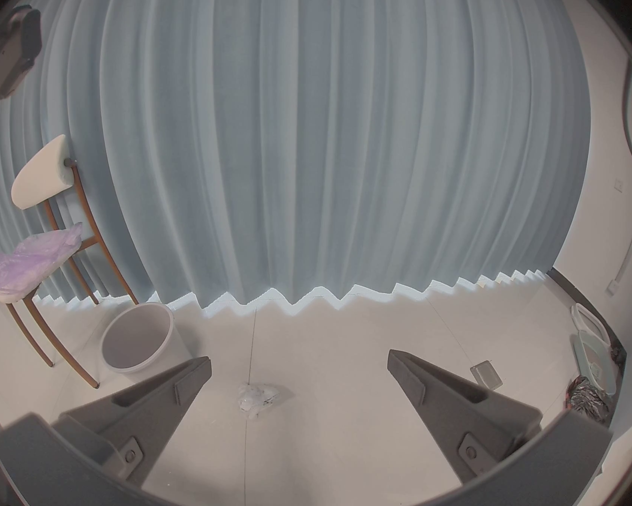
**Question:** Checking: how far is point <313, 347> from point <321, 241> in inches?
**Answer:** 14.5 inches

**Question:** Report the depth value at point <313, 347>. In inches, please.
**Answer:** 24.3 inches

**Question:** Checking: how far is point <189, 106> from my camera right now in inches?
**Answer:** 16.6 inches

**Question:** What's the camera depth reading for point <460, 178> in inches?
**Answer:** 22.9 inches

